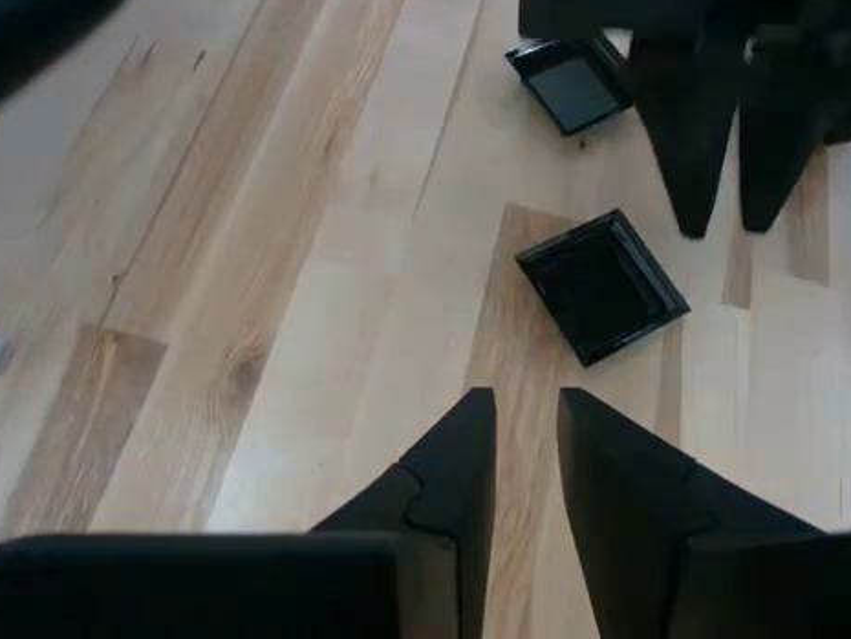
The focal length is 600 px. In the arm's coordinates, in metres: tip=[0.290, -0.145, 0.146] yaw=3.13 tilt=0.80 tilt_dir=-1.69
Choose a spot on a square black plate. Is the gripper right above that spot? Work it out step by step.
Square black plate: at (612, 299)
Spot straight below the gripper: (463, 520)
Offset right in the image ≈ 0.071 m
Offset up in the image ≈ 0.101 m
Image right, in the arm's axes = (cos(yaw), sin(yaw)) = (cos(3.13), sin(3.13)) = (-1.000, 0.012)
Image up, in the arm's axes = (-sin(yaw), cos(yaw)) = (-0.012, -1.000)
Move = offset right × image right + offset up × image up = 0.071 × (-1.000, 0.012) + 0.101 × (-0.012, -1.000) = (-0.072, -0.100) m
Goal = tip + move = (0.290, -0.145) + (-0.072, -0.100) = (0.218, -0.245) m
Length of the move = √((-0.072)² + (-0.100)²) = 0.123 m
Lined up (within 0.02 m)? 0.123 ≥ 0.02, so no
